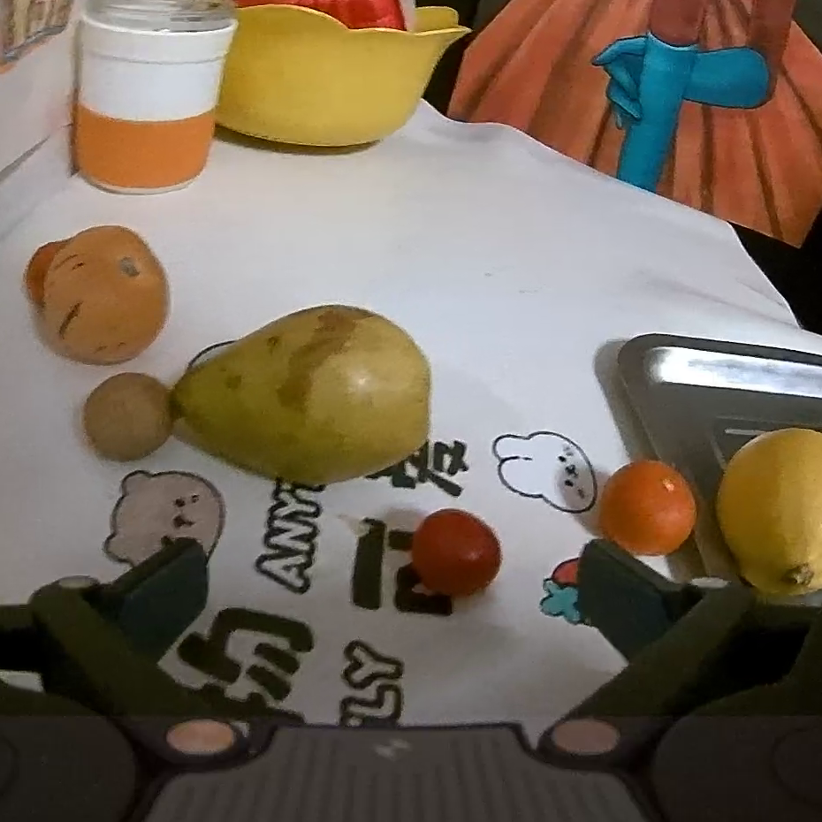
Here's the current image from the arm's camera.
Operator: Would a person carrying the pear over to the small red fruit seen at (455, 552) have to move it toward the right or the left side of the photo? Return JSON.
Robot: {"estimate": "right"}
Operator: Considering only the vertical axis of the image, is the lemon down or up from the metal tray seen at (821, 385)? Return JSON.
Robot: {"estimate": "down"}
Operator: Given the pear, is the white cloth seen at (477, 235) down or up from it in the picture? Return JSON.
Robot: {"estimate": "up"}
